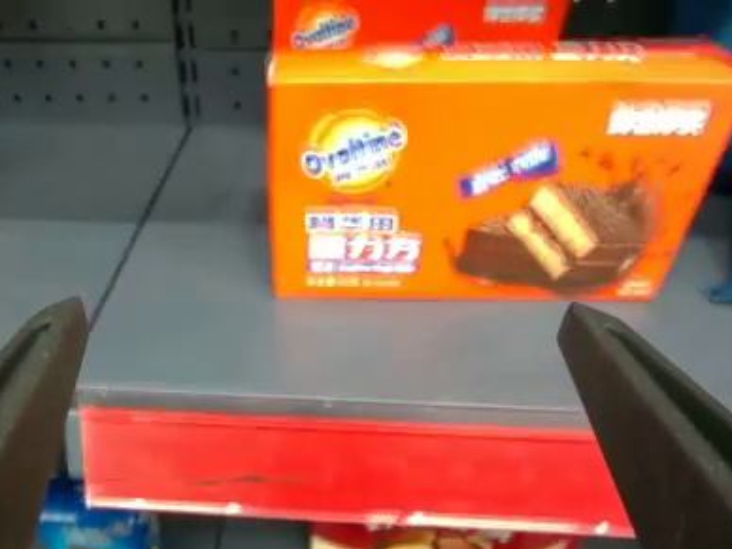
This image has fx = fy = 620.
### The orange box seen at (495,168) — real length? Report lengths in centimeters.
It's 17.9 cm long.

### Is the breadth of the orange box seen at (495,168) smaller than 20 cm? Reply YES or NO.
YES

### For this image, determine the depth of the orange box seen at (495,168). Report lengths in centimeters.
25.3 cm or so.

